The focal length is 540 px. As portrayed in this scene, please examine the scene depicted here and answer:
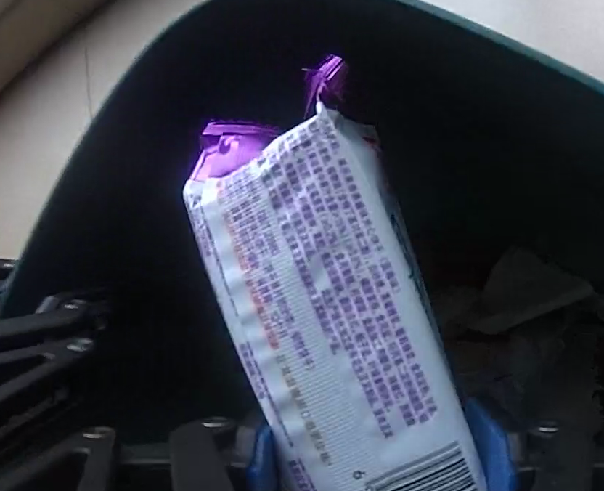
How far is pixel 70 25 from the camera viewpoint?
641 mm

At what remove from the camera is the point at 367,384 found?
111mm

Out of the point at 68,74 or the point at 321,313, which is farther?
the point at 68,74

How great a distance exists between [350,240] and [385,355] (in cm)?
2.5

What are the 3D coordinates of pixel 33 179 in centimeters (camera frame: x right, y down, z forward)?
(-32.3, -8.2, 59.2)

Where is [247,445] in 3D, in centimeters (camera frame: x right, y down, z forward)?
(-1.1, 3.8, 10.0)

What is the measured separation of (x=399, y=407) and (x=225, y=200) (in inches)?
2.31

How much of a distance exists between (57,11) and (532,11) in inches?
22.55

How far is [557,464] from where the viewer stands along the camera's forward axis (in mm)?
76

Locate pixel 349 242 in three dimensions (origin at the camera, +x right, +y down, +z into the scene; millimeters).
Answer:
(10, -1, 114)

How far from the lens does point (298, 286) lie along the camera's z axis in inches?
4.53

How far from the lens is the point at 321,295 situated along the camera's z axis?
114 millimetres

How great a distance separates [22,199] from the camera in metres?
0.60

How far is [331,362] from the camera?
11.3cm

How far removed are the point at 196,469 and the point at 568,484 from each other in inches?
2.31

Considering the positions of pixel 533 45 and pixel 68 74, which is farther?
pixel 68 74

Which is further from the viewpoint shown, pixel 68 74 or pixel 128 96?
pixel 68 74

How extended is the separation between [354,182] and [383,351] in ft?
0.12

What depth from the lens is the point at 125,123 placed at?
20.0cm

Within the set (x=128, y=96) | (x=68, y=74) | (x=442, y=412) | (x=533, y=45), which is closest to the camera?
(x=442, y=412)

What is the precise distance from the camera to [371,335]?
11.1cm

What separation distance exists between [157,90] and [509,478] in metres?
0.18

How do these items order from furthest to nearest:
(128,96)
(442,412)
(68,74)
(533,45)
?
(68,74)
(533,45)
(128,96)
(442,412)
